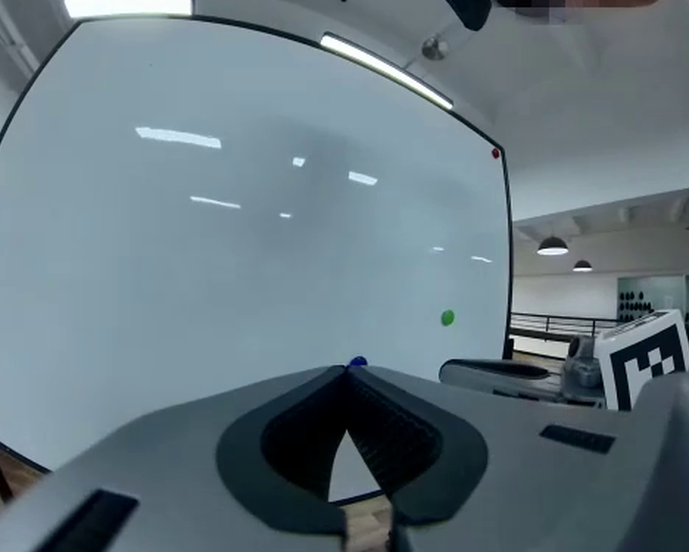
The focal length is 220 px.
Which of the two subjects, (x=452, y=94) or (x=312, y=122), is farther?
(x=452, y=94)

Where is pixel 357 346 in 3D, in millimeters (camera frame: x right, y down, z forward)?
(19, 109, 336)

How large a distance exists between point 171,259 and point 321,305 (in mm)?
209

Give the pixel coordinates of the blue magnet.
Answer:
(358, 361)

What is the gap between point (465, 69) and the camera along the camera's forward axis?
151.8 centimetres

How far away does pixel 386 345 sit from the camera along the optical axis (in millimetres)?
356

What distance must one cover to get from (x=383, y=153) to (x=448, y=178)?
167 mm

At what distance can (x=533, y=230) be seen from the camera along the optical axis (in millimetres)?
3218

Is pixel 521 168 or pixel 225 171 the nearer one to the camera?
pixel 225 171

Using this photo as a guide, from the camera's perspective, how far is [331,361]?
32.0cm

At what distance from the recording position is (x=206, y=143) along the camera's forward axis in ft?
0.824

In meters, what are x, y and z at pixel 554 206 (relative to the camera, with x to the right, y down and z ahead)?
(2.027, -0.630, 1.578)

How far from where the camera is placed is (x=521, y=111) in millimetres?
1719

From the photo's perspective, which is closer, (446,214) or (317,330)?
(317,330)

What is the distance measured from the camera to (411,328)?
0.376 m

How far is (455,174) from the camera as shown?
17.00 inches

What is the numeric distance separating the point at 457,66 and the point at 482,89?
1.372ft

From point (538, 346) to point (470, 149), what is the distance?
6.218 metres
